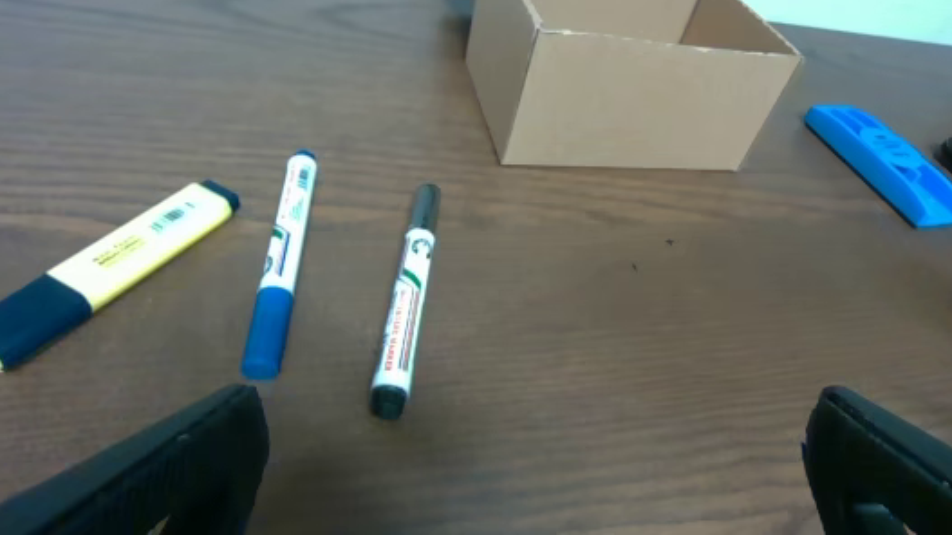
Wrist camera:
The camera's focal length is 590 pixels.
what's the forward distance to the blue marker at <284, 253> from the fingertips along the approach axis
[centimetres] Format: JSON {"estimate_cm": 16.7}
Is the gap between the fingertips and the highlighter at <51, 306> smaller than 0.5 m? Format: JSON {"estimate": true}
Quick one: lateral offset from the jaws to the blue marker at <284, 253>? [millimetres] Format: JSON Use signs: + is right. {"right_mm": -116}
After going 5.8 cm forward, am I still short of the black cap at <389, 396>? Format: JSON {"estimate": true}
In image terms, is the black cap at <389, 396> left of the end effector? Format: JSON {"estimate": true}
